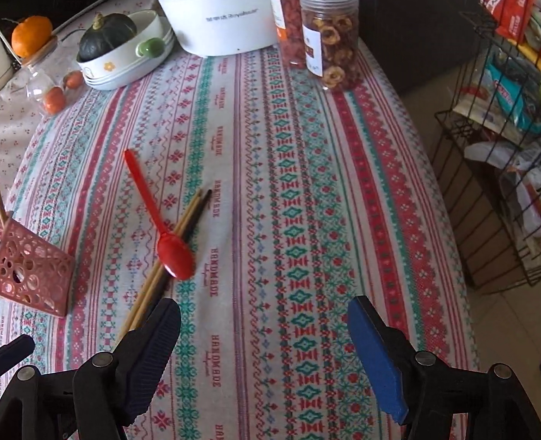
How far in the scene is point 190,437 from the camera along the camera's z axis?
0.548 ft

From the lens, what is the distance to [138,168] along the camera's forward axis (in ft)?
0.98

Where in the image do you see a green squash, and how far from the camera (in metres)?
[117, 39], 0.327 metres

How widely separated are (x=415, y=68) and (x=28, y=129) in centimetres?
101.5

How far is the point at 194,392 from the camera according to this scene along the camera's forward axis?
0.19 m

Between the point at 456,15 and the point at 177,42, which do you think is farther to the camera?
the point at 456,15

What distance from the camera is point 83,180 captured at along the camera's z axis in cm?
30.7

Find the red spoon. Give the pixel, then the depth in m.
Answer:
(171, 248), 0.234 m

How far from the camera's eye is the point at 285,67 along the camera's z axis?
0.34 metres

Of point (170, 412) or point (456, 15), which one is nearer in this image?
point (170, 412)

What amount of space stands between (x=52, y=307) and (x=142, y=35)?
0.38 meters

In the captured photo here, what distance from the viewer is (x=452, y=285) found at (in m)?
0.19

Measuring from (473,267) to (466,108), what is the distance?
27.5cm

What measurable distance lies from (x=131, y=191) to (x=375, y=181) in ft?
0.82

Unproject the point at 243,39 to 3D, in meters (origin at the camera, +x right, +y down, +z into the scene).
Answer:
(-0.035, -0.242, 0.329)

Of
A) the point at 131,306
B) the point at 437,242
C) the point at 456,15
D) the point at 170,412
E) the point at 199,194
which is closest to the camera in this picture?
the point at 170,412

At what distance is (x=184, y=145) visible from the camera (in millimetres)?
302

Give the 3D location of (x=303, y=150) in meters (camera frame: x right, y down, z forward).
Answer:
(0.033, -0.068, 0.275)

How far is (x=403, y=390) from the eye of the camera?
6.3 cm
